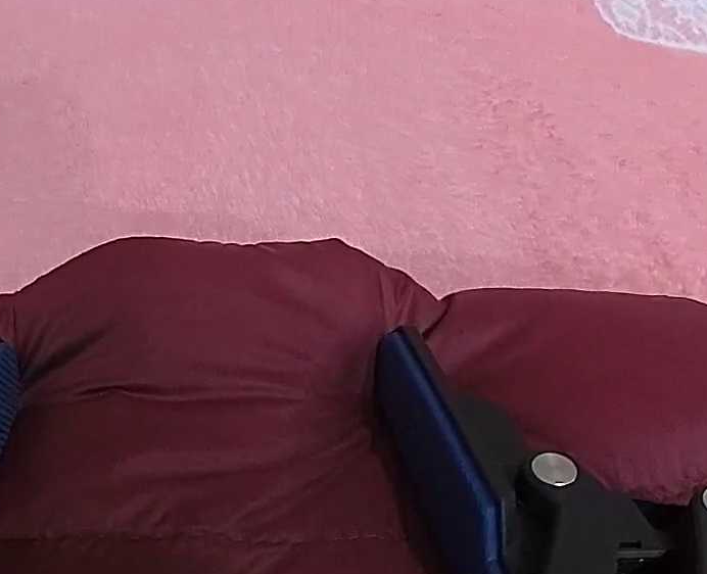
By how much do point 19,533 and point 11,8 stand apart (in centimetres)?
20.4

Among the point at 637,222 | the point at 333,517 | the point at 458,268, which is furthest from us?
the point at 637,222

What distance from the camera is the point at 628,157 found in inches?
8.73

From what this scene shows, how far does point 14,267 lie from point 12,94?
0.071 meters

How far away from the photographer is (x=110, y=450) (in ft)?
0.352

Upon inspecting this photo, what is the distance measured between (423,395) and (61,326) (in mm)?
73

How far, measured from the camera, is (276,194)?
0.611 ft

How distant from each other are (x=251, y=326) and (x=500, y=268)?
3.59 inches

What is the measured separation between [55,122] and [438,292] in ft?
0.439

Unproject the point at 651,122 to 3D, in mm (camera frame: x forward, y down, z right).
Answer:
(235, -61, 126)

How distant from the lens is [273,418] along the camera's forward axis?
0.380 ft

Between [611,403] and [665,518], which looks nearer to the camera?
[665,518]

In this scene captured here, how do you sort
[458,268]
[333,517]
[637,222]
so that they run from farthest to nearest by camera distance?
[637,222] → [458,268] → [333,517]

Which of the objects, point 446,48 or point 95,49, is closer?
point 95,49

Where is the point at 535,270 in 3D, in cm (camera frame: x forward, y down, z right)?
(18.9, -0.4, 5.6)

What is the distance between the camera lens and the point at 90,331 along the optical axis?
0.391ft

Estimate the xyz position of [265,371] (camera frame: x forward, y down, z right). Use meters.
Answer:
(0.119, 0.016, -0.016)

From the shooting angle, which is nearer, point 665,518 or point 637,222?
point 665,518

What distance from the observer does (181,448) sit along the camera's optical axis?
10.9 cm

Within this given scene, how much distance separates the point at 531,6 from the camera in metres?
0.253

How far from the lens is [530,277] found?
187 mm

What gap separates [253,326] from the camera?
122 mm
